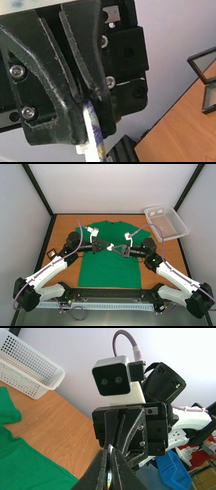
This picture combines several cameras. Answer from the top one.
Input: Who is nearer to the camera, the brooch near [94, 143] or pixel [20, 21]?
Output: brooch near [94, 143]
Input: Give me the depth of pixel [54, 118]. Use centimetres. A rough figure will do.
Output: 15
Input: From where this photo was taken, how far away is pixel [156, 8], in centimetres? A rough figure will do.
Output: 70
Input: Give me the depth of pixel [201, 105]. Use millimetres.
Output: 616
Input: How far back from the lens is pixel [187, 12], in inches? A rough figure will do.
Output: 28
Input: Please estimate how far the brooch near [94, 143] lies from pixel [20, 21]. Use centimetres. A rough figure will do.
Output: 8
